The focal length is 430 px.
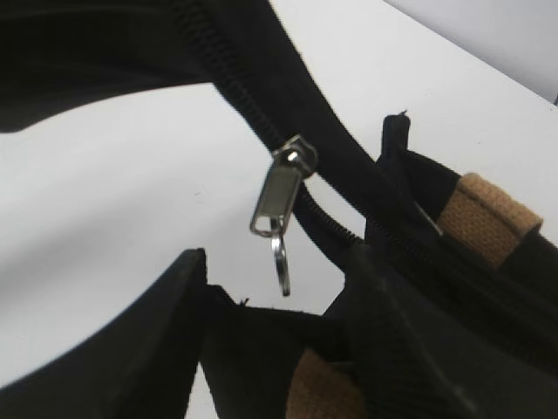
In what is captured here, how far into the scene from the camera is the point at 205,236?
358 mm

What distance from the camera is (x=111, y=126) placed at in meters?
0.45

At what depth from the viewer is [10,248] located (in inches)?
15.00

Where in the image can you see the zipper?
(301,188)

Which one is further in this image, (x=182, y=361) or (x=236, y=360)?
(x=236, y=360)

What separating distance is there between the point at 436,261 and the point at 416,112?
29.0 cm

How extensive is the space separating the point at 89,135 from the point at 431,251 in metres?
0.40

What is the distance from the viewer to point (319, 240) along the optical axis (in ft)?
0.47

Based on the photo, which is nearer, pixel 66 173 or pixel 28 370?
pixel 28 370

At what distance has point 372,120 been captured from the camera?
1.313 feet

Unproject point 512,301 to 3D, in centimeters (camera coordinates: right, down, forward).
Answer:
(6.8, 3.2, 12.8)

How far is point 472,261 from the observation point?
13.3 centimetres

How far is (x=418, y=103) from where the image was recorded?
403 millimetres

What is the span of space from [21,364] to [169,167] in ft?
0.64

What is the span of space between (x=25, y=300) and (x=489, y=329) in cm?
35.1

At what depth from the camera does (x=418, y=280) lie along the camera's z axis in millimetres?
143

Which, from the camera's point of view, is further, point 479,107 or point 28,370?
point 479,107

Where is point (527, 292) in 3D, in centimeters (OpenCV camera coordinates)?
(7.3, 2.9, 12.7)
